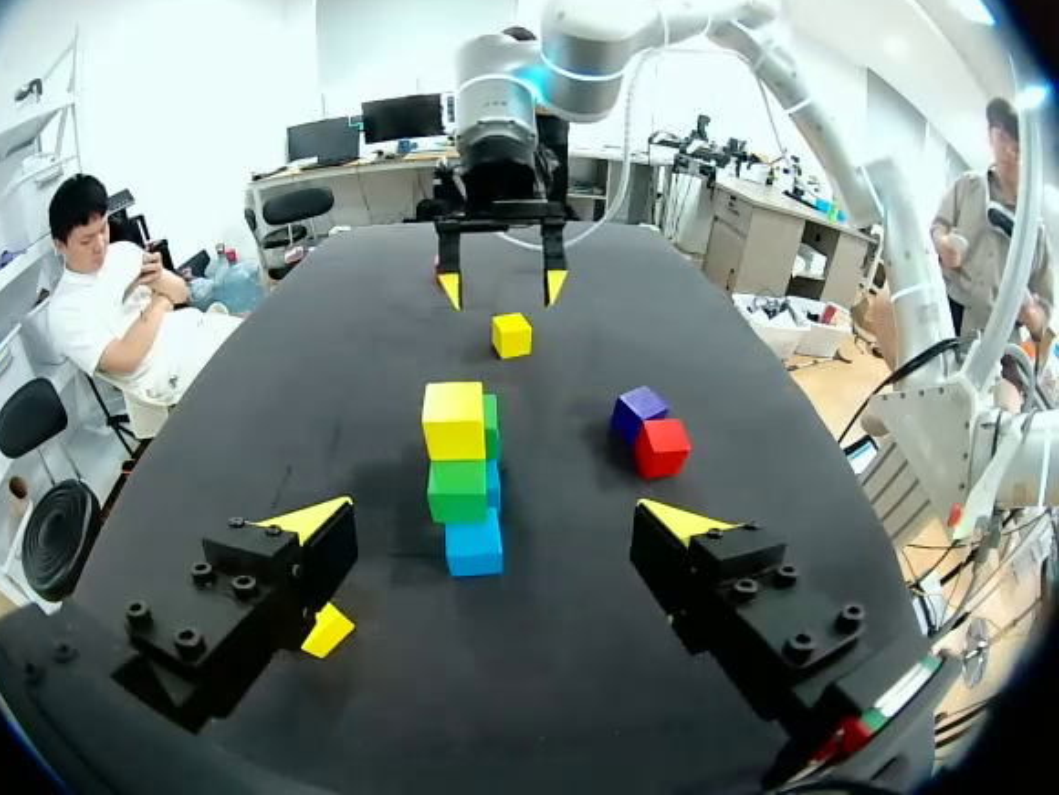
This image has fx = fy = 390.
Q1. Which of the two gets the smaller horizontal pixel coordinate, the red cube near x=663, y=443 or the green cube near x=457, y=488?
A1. The green cube

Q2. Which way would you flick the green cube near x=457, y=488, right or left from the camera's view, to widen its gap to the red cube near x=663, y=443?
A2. Left

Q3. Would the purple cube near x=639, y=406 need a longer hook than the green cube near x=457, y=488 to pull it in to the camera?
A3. Yes

